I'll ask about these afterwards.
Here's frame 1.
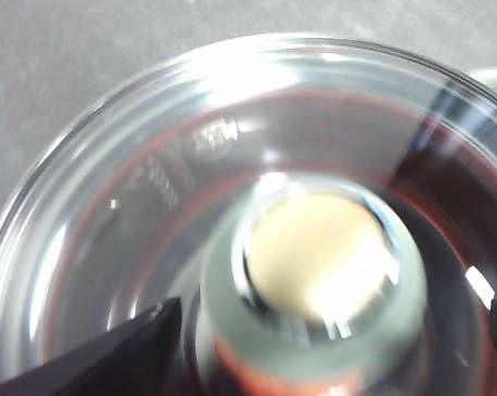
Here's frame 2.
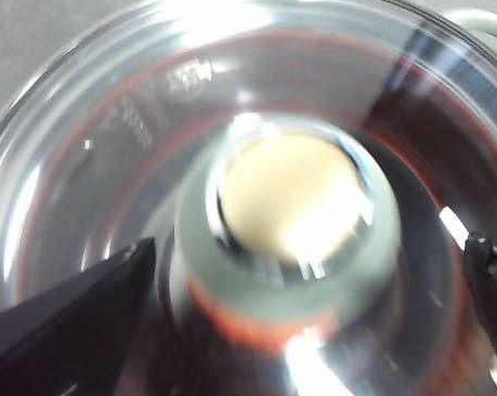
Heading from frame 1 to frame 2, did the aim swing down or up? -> down
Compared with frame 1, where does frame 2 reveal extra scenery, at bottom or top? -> bottom
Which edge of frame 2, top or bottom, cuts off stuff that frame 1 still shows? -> top
